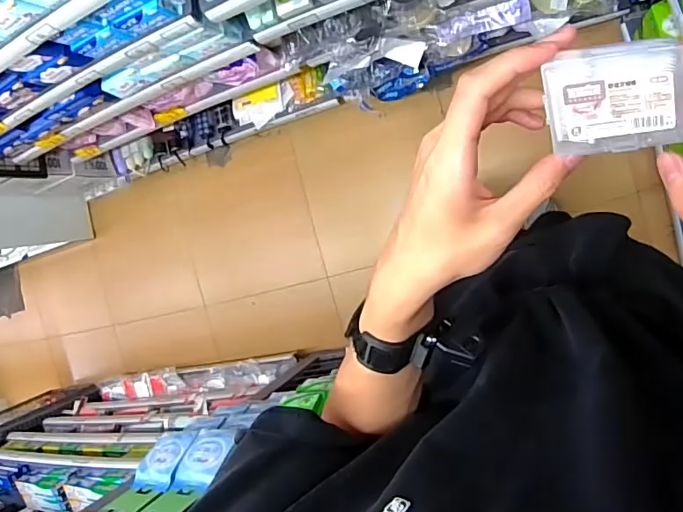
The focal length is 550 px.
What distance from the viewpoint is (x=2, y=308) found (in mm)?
2313

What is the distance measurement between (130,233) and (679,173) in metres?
1.942

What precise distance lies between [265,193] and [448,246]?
1.549m

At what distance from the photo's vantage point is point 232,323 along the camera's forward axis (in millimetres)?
1916

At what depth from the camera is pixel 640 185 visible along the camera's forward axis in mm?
1420

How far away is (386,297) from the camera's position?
0.349 m

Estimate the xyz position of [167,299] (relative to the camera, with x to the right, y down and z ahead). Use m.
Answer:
(-0.653, 0.172, 1.973)

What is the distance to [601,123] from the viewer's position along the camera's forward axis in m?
0.253

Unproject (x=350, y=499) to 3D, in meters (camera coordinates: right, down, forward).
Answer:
(0.003, 0.146, 0.303)

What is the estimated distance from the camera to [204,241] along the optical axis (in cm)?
186.3

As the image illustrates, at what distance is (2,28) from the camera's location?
700 mm

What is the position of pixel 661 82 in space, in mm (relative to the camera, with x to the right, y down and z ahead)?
(161, -84, 230)

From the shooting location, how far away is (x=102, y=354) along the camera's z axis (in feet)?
6.862

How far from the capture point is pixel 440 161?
0.280 meters
